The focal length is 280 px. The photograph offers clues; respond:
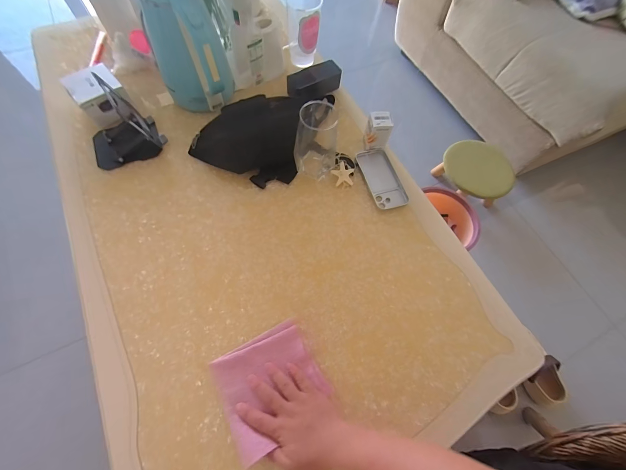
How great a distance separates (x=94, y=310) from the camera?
480 mm

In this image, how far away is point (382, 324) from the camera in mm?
487

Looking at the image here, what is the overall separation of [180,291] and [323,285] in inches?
10.20

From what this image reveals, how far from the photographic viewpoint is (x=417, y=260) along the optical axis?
54.1 centimetres

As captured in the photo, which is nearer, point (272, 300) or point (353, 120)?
point (272, 300)

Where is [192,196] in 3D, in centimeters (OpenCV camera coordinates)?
(-25.7, -8.2, 59.5)

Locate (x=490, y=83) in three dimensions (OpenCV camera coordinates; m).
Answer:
(0.753, -0.644, 1.180)

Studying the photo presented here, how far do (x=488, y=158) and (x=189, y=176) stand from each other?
0.998m

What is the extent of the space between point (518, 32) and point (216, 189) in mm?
1257

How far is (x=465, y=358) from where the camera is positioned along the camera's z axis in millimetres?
469

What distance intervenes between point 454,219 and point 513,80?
67.4cm

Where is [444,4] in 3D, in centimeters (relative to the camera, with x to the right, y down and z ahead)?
(62.8, -110.7, 133.5)

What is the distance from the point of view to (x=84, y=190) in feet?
1.997

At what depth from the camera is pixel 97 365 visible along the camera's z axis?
0.444 m

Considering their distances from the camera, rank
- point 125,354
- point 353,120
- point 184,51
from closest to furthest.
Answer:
point 125,354
point 184,51
point 353,120

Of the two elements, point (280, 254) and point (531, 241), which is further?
point (531, 241)

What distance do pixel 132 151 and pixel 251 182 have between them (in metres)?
0.280

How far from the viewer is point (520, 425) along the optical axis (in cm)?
80.1

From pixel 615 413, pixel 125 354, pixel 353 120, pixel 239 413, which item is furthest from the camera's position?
pixel 615 413

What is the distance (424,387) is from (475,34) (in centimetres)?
141.8

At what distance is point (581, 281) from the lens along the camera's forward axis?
39.50 inches

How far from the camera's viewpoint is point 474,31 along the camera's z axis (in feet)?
3.899

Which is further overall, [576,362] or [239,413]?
[576,362]
